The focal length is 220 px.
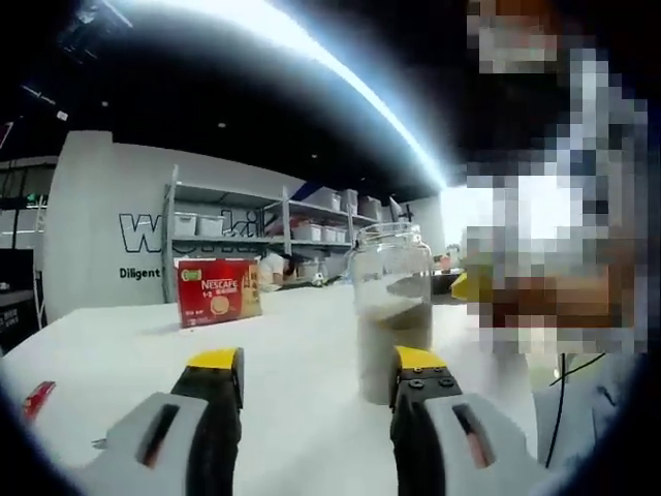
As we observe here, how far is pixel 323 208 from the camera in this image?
3.439 meters

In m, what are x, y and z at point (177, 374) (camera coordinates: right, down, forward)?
(-0.197, 0.170, 0.212)

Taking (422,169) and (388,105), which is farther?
(422,169)

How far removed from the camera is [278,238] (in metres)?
2.699

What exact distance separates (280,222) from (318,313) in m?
2.909

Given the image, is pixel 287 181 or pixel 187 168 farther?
pixel 287 181

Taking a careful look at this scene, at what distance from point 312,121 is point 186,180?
1813mm

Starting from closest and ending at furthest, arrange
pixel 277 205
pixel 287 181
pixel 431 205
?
pixel 277 205 < pixel 287 181 < pixel 431 205

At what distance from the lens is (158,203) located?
2071mm

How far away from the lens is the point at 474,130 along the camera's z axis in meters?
2.382

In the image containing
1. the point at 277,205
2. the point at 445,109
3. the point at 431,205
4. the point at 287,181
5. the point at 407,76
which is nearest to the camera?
the point at 407,76

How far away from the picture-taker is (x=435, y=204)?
15.701ft

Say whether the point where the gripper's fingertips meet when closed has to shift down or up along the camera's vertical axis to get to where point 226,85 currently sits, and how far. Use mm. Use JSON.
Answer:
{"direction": "up", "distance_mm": 1683}

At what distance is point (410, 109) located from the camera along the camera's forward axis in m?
2.154

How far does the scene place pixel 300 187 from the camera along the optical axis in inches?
157.44

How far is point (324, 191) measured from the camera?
4393 millimetres

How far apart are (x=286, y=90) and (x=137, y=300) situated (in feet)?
9.291

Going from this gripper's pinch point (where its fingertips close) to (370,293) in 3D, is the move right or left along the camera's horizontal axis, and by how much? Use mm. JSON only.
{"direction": "right", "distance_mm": 41}

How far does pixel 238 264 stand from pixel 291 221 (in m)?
3.203

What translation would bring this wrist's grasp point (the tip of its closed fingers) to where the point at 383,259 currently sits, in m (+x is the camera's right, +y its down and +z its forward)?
(0.051, -0.043, 0.042)

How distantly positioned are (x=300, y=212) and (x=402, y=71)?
8.466 feet

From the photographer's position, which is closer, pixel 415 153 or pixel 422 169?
pixel 415 153

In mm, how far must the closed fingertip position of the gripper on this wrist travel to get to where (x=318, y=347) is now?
243

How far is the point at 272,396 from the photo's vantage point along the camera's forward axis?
0.191 meters

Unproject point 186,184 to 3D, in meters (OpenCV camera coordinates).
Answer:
(-1.392, -0.674, 1.857)

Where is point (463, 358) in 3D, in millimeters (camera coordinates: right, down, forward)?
(182, 139, 211)

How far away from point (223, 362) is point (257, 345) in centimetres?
30.5
